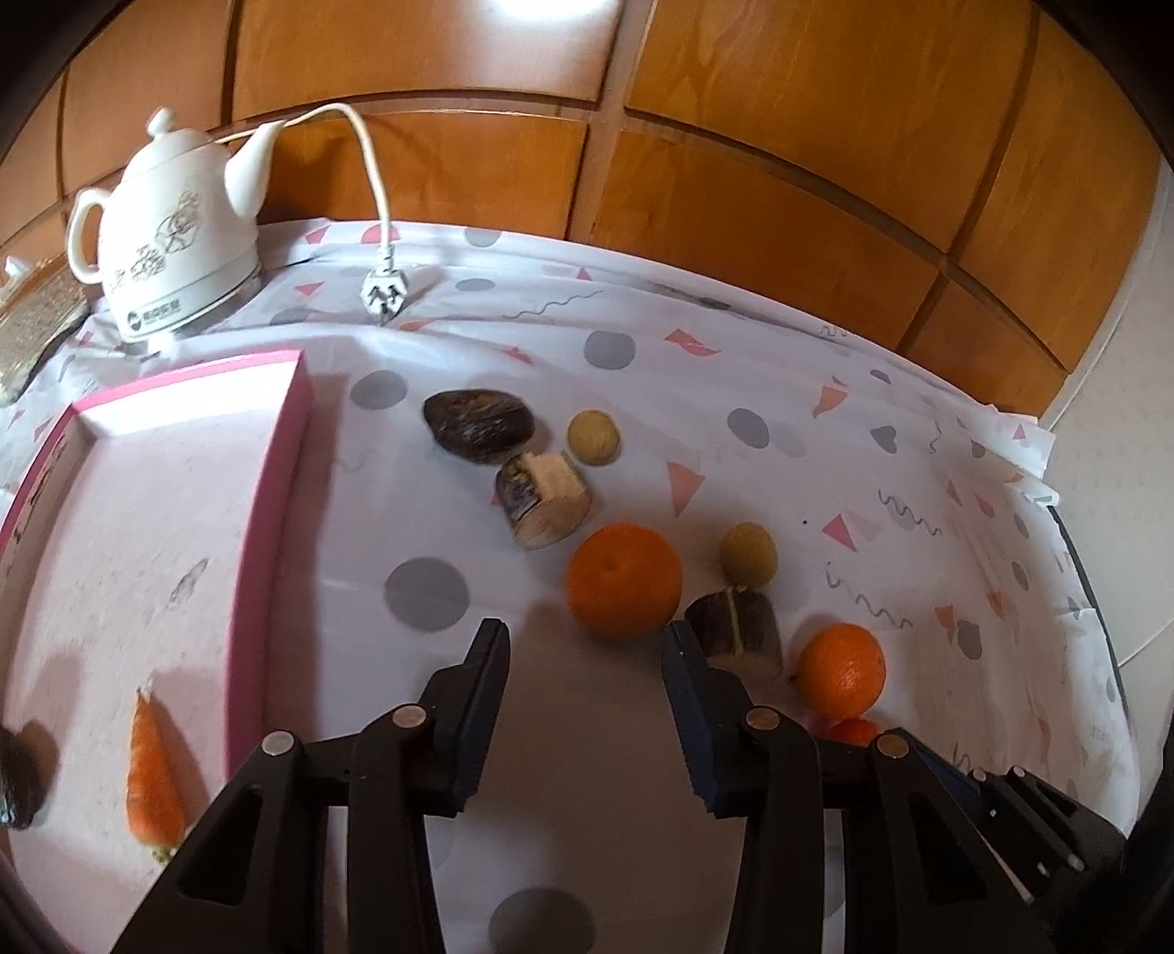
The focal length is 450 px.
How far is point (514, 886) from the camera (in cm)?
9.6
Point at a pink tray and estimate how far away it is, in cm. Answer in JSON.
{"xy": [268, 513], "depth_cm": 13.4}
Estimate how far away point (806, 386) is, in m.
0.275
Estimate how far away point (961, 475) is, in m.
0.306
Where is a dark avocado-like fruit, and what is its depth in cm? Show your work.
Pixel: (477, 424)
Endpoints: (425, 422), (535, 431)
Span in pixels = sqrt((535 - 425)^2 + (431 - 422)^2) = 110 px
Real span ≈ 4.7 cm
Depth = focal length * real span / span in pixels = 450 * 4.7 / 110 = 19.2 cm
